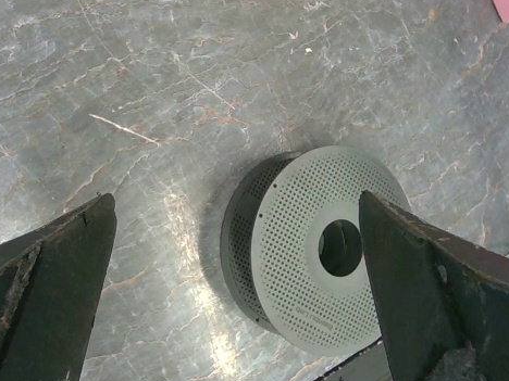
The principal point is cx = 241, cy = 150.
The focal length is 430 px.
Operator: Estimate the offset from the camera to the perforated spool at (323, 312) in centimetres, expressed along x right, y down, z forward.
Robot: (7.5, 14.9, 39.2)
